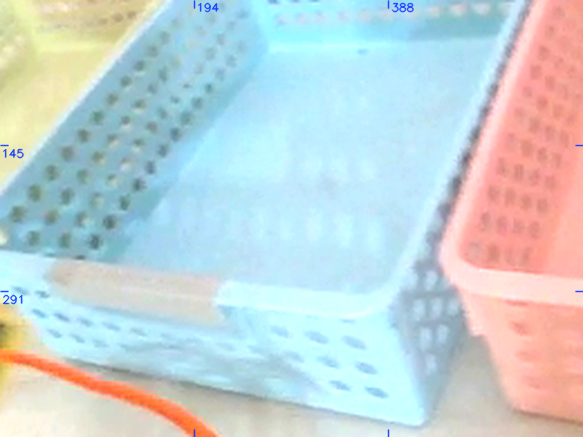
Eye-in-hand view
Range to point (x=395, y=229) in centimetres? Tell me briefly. It's about 42.3 centimetres away.
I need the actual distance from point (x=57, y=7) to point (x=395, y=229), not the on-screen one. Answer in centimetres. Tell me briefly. 37.8 centimetres or so.
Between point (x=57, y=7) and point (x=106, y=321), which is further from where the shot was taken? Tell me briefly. Farther: point (x=57, y=7)
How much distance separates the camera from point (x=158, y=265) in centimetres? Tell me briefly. That's 45.4 centimetres.
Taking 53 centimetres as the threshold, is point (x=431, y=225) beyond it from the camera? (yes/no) No.
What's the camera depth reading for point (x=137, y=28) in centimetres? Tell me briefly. It's 49.0 centimetres away.
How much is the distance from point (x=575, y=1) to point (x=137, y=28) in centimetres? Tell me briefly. Roughly 23.0 centimetres in a straight line.
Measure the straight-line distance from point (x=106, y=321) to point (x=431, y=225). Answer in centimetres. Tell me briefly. Looks like 15.0 centimetres.
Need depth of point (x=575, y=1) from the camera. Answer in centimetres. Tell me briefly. About 41.8 centimetres from the camera.
